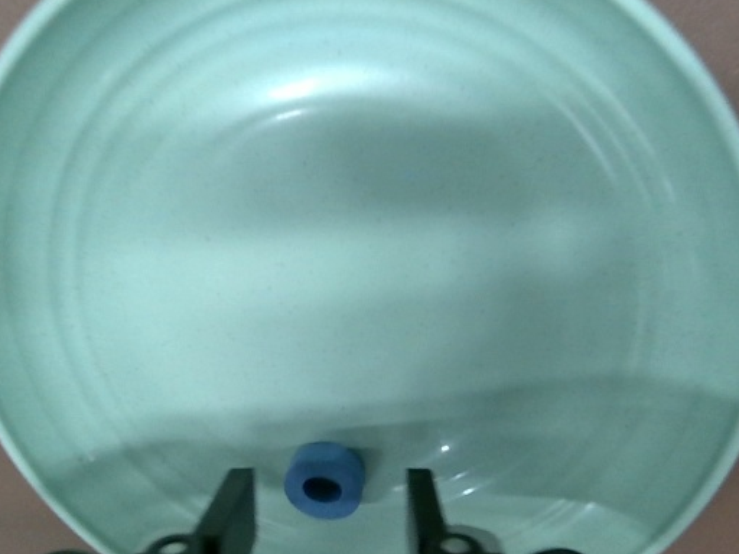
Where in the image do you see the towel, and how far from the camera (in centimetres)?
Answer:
I can't find the towel in this picture.
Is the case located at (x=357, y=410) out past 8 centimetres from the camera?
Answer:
I don't see the case anywhere in the frame.
i need the depth for point (x=552, y=110)
Roughly is fine. Tell me briefly.
Answer:
Approximately 13 centimetres.
At which pixel can you see the green plate, and how far away, in centimetres?
Answer:
(x=114, y=152), 14 centimetres
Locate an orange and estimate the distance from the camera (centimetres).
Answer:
I can't answer that: there isn't an orange in the photo.
